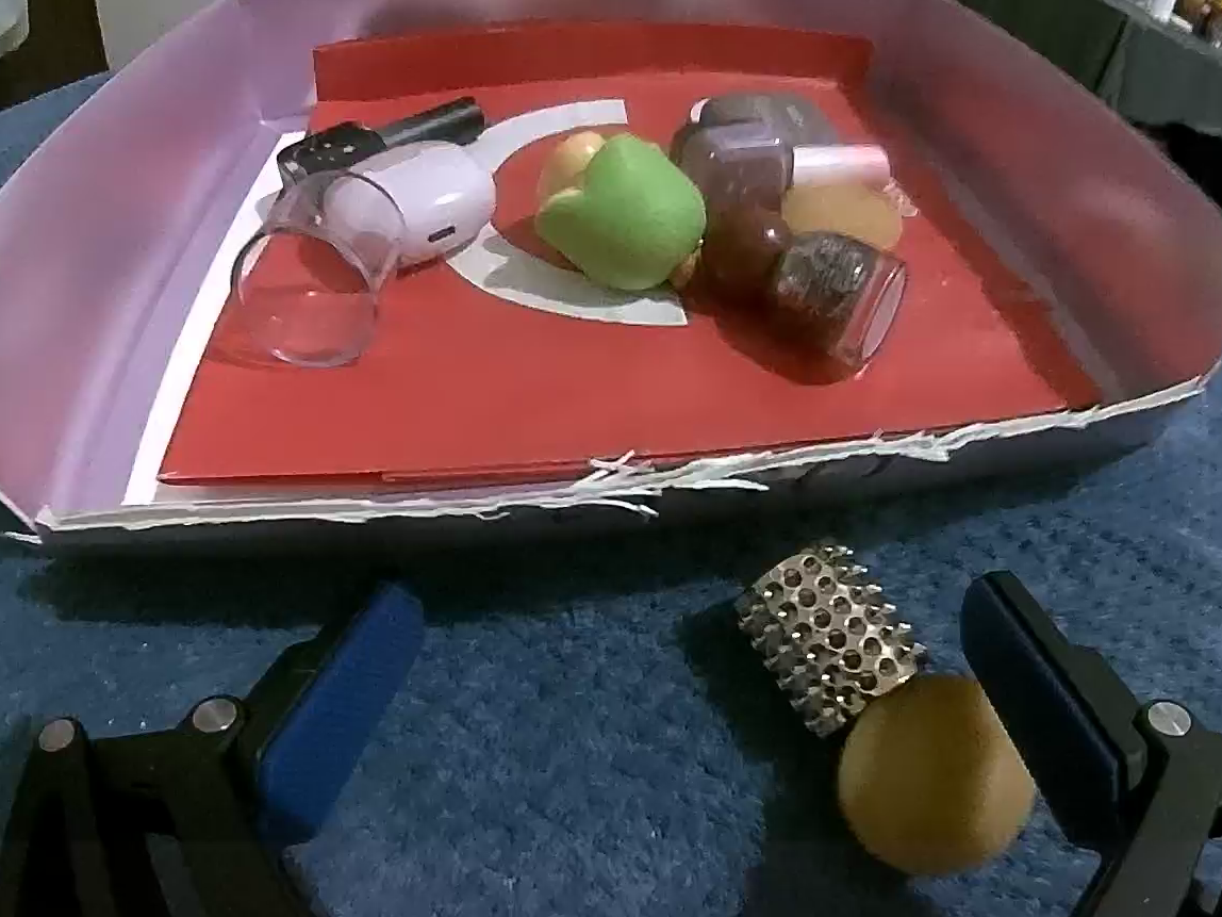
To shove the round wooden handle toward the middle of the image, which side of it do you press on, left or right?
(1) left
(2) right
2
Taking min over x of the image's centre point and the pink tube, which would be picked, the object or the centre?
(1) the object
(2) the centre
2
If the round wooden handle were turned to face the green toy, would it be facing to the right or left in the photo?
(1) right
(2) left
2
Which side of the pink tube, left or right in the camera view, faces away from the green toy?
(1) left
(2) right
2
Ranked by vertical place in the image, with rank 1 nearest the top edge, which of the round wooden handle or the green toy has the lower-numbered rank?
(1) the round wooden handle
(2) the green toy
2
